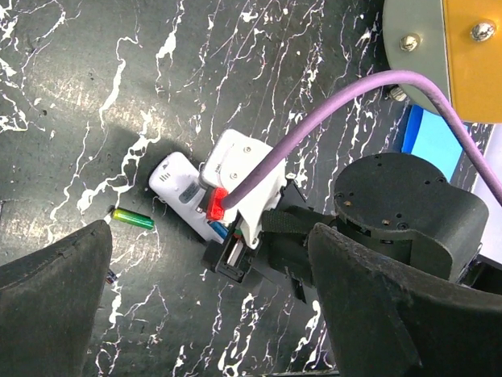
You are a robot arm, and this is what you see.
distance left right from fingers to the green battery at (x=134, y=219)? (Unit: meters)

Left: 0.075 meters

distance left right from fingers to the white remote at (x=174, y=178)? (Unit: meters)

Left: 0.036 meters

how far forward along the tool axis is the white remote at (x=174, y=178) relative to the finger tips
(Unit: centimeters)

13.9 centimeters

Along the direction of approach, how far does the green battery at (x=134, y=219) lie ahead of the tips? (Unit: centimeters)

10.8 centimeters

